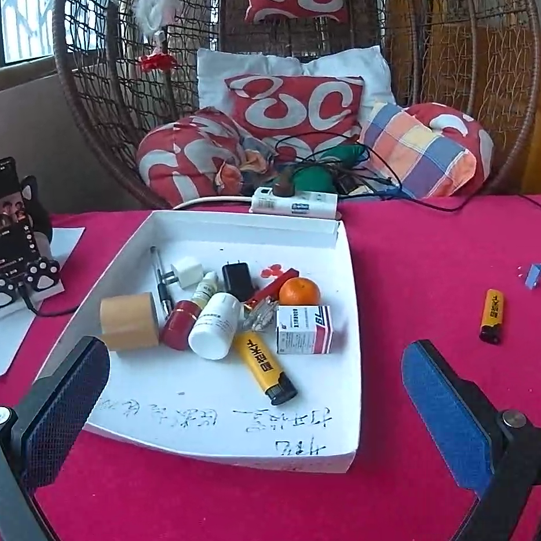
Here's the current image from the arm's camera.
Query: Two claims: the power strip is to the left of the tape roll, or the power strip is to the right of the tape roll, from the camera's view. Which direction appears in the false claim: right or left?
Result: left
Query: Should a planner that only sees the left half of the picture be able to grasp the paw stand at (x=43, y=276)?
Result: yes
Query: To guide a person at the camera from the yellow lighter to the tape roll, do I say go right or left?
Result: left
